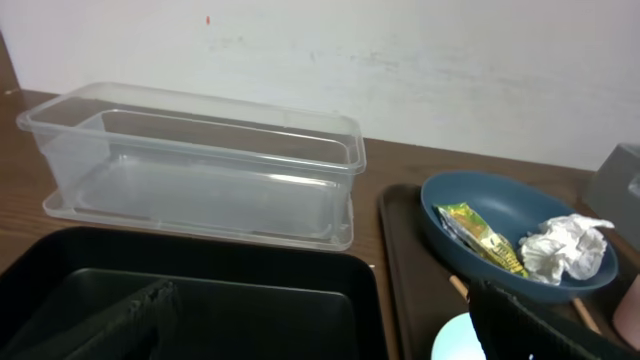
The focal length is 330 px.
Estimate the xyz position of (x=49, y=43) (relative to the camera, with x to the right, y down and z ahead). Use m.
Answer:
(-0.464, -0.233, 0.546)

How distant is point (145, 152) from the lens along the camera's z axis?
0.305m

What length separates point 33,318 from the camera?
24.3 centimetres

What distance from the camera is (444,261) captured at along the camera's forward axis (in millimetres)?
358

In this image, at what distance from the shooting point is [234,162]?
310 millimetres

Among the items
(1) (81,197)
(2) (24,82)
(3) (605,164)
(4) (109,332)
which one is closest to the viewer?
(4) (109,332)

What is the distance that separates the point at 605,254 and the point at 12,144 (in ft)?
2.401

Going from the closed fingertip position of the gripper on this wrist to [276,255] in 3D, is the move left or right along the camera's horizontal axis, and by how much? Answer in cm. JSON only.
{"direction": "left", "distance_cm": 4.0}

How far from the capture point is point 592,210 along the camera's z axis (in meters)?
0.502

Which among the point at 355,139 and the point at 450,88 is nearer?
the point at 355,139

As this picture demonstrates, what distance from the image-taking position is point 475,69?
0.550 m

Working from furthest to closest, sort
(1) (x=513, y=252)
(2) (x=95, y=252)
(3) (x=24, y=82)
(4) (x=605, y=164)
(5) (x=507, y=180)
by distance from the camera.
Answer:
(3) (x=24, y=82), (4) (x=605, y=164), (5) (x=507, y=180), (1) (x=513, y=252), (2) (x=95, y=252)

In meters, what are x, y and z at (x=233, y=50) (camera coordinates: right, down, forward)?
(-0.150, -0.219, 0.545)

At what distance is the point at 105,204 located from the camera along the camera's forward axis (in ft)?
1.133

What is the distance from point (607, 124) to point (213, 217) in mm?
707

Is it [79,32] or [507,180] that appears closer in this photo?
[507,180]

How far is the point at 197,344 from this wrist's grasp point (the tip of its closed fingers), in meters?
0.197

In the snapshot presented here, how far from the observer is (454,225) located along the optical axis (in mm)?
381

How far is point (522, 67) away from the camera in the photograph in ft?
1.794

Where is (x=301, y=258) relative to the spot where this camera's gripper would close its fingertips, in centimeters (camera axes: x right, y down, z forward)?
(-1.8, 3.6, 19.5)

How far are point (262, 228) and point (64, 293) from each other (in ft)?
0.579

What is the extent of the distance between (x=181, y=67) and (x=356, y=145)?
39.2 centimetres

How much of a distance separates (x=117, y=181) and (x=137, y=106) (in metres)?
0.141

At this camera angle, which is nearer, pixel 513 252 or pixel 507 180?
pixel 513 252

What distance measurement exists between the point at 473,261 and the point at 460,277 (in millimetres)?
36

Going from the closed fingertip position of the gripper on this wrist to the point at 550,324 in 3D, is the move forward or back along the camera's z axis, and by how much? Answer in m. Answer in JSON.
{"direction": "back", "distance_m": 0.030}

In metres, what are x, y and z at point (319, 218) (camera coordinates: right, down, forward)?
(-0.003, 0.040, 0.345)
